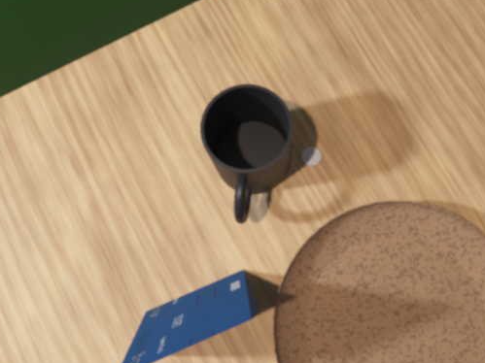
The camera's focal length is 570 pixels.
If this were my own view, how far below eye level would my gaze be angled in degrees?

78

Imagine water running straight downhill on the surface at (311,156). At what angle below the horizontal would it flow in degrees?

0

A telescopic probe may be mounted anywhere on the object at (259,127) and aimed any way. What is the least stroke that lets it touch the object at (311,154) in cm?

1.0

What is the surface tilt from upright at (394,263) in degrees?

90

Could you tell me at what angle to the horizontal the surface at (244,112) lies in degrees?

90

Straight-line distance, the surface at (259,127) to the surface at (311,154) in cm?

6.1

